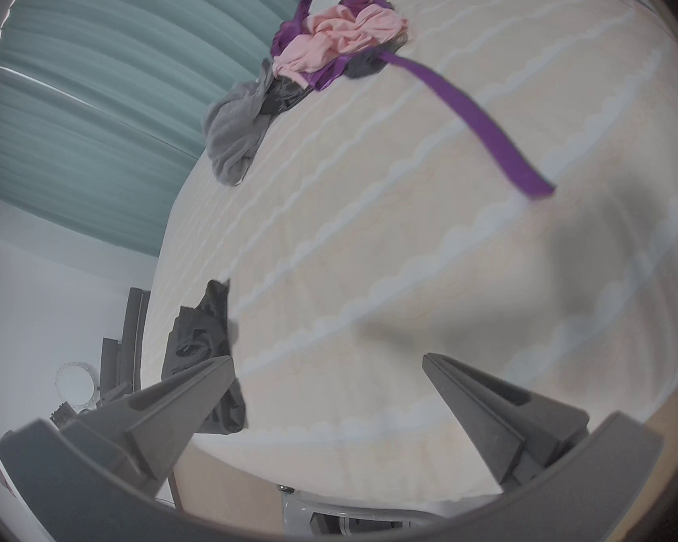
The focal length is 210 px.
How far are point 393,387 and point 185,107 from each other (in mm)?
1812

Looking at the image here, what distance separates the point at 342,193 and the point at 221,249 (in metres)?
0.255

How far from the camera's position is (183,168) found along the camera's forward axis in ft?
4.391

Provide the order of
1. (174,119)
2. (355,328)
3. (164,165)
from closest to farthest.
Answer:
(355,328) < (174,119) < (164,165)

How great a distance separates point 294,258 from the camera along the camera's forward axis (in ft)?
0.660

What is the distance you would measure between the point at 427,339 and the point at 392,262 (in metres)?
0.053

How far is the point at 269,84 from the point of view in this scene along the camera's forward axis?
317 millimetres

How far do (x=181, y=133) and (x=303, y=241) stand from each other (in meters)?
1.741

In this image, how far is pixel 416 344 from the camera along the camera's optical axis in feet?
0.382

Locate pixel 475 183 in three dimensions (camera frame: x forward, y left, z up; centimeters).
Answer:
(11.3, -8.7, 5.4)

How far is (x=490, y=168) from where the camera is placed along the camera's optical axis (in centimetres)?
10.8

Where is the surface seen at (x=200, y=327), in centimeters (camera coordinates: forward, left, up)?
(24.8, 18.9, -8.1)

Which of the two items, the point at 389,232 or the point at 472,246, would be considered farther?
the point at 389,232

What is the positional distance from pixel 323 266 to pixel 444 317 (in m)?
0.101

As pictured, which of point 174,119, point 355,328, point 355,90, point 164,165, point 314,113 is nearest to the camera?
point 355,328

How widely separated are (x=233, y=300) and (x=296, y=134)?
25.8 cm

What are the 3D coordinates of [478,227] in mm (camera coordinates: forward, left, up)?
(108, -82, 24)

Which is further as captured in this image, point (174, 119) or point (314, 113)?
point (174, 119)

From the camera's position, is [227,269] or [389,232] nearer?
[389,232]

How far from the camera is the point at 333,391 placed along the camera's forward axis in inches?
5.52

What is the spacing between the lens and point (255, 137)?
35.7 centimetres

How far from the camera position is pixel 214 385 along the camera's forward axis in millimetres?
71

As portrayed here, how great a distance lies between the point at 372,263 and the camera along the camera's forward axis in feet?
0.484
